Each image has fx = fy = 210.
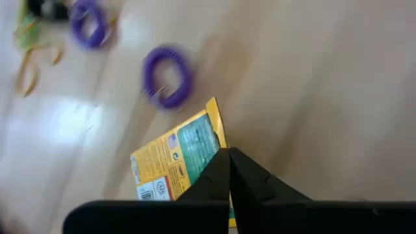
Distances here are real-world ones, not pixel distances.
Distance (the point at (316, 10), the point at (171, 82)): 0.118 m
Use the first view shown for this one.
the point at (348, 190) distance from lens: 0.127 m
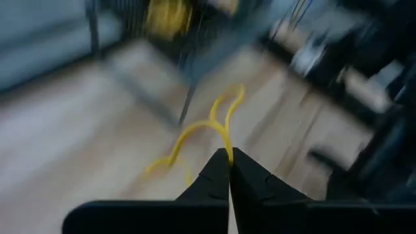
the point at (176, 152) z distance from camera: 0.330 m
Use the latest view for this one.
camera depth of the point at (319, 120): 0.445 m
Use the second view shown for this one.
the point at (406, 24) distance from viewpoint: 0.362 m
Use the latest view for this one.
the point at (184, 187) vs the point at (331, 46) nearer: The point at (184, 187)
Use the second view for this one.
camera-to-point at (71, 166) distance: 0.281 m
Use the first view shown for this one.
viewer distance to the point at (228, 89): 0.159 m
